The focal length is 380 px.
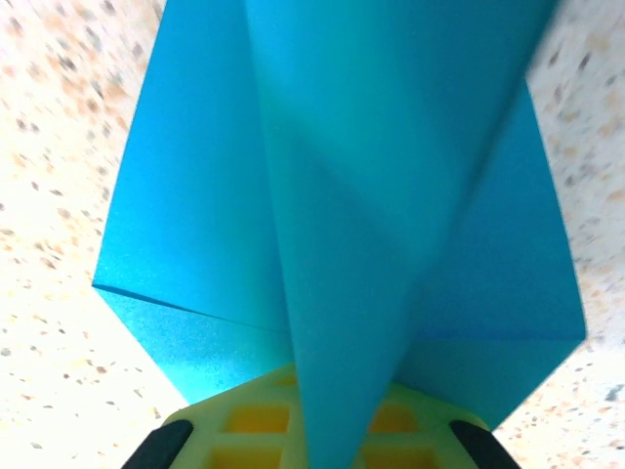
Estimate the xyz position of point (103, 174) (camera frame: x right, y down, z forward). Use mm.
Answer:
(-52, -16, 94)

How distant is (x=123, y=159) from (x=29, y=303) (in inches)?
2.12

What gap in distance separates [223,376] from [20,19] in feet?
0.314

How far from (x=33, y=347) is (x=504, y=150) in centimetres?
13.6

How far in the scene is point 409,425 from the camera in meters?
0.065

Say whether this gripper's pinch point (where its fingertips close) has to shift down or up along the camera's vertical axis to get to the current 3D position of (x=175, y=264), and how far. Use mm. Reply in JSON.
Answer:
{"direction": "up", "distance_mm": 28}

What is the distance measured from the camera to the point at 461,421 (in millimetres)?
62

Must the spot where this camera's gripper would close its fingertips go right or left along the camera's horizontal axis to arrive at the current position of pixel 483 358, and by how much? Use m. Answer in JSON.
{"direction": "right", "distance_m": 0.036}

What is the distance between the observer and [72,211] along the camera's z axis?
0.097m

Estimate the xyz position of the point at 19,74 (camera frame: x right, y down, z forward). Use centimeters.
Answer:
(-6.8, -3.8, 8.8)

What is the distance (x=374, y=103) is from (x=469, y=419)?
0.197ft

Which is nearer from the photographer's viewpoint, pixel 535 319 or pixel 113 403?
pixel 535 319

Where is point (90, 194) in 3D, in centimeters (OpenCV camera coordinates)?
(-5.6, -1.1, 9.6)

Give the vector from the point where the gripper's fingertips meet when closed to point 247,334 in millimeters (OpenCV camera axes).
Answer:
(-18, -11, 0)

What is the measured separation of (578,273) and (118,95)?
119mm

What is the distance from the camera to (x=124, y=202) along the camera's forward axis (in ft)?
0.296

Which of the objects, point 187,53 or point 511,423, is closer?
point 187,53

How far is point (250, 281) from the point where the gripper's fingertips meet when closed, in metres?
0.029

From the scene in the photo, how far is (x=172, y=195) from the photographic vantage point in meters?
0.088

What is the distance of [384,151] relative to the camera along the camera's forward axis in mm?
77

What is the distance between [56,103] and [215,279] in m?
0.056

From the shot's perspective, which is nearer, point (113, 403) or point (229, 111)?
point (229, 111)

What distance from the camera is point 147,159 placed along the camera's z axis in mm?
86

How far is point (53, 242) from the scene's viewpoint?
100 millimetres

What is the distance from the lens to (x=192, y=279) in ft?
0.303
